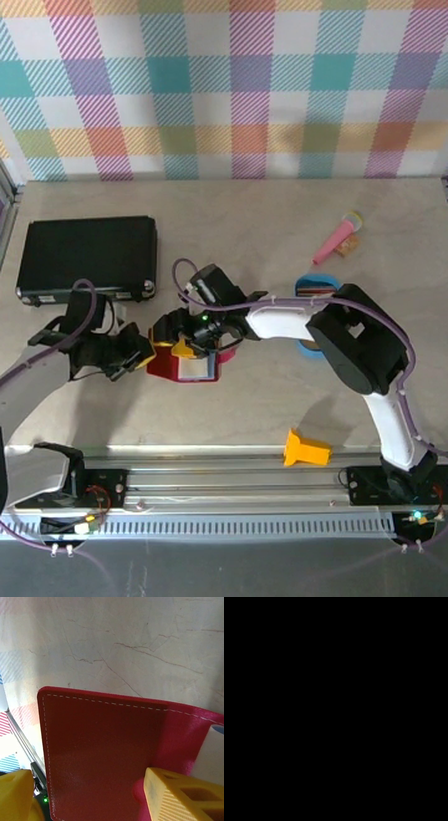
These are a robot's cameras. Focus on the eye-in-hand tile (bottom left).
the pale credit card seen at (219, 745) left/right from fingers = Right 4.8 centimeters.
